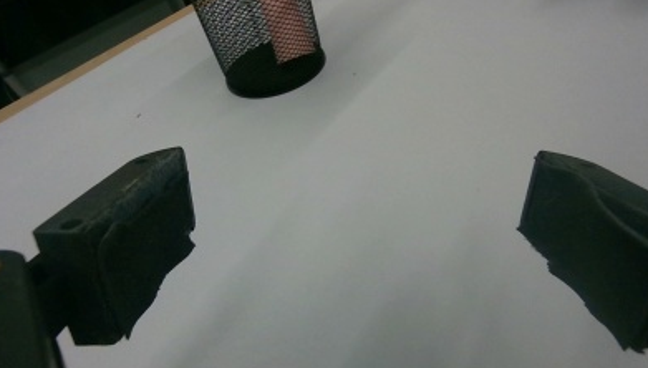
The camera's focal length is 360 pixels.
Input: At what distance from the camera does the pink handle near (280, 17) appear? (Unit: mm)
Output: 246 mm.
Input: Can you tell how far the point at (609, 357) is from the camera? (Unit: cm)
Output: 11.5 cm.
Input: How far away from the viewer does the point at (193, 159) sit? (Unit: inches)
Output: 9.3 in.
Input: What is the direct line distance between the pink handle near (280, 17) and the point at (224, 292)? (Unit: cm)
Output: 18.4 cm.
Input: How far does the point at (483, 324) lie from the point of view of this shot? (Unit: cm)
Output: 13.0 cm.
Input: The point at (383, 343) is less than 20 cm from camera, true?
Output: Yes.
